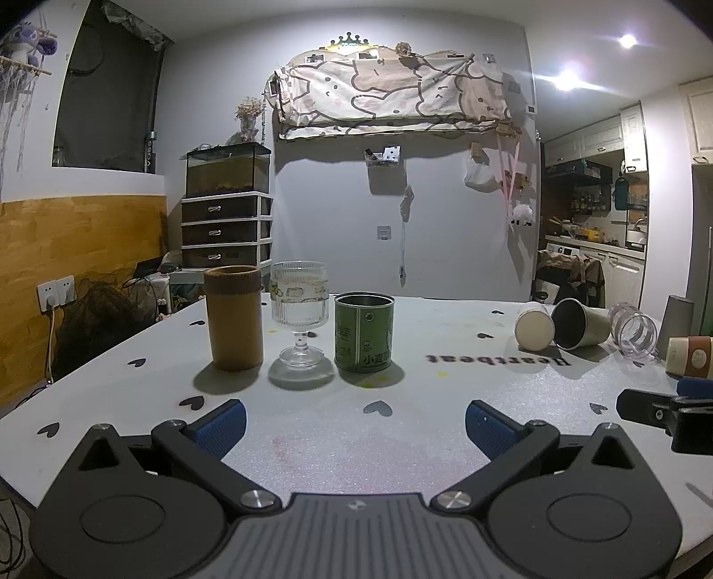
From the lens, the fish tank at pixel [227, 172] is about 1105 mm away.
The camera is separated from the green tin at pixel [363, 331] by 382 mm.
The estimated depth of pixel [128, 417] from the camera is 270 mm.
